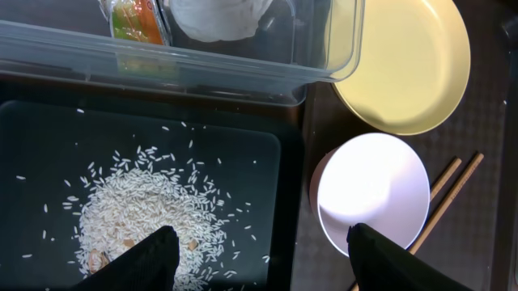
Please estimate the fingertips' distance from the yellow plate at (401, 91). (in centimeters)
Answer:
About 28.2 centimeters from the yellow plate at (401, 91).
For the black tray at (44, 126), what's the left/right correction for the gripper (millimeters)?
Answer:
184 millimeters to the left, approximately.
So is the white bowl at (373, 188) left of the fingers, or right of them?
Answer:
Confirmed: right.
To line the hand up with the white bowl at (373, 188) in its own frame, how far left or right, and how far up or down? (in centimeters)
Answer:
The gripper should go 12.4 centimeters to the right and 9.7 centimeters down.
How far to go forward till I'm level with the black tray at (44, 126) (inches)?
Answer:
5.3 inches.
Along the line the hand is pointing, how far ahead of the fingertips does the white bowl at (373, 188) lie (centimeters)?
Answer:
The white bowl at (373, 188): 16.8 centimeters.
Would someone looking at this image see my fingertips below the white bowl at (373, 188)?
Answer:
Yes.
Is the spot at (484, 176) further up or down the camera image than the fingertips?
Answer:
In the camera image, the spot at (484, 176) appears further up.
